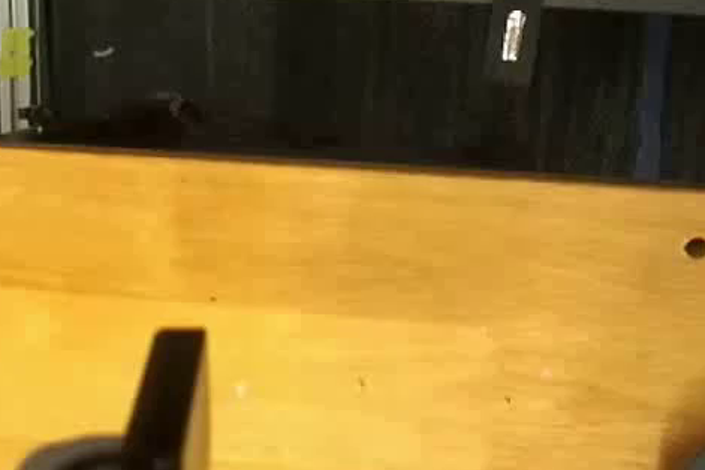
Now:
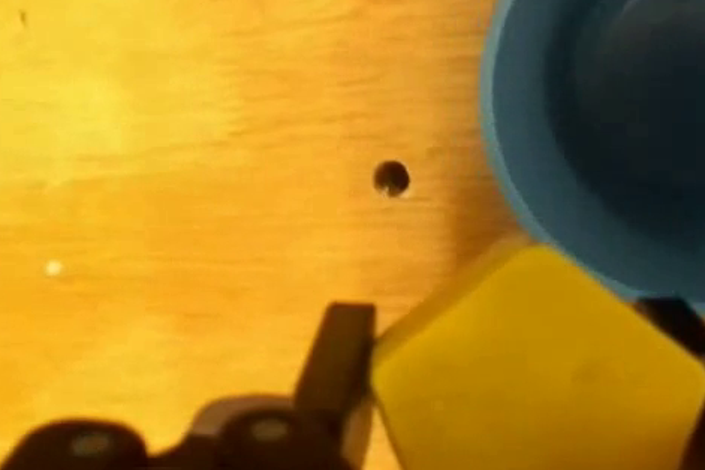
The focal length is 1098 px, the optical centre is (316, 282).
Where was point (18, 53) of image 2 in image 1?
[353, 401]
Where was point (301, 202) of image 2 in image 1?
out of view
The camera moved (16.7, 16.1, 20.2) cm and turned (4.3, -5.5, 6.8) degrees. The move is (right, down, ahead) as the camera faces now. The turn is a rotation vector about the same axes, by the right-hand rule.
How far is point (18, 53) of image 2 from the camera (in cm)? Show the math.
Match in image 1: (353, 401)
Lens distortion: small
Corrected for the turn = (353, 401) rotated by (-4.3, 5.5, -6.8) degrees = (479, 475)
Disparity in x = 479 - 18 = 461 px
Pixels from centre = 479 - 316 = 163 px
Depth = (focal length × move right - pixels from centre × move ahead) / disparity = (1098 × 16.7 - 163 × 20.2) / 461 = (18336.6 - 3292.6) / 461 = 15044 / 461 = 32.6 cm
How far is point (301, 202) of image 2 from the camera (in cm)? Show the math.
Match in image 1: out of view, so can't triangulate
Depth by eye ≈ 31.2 cm
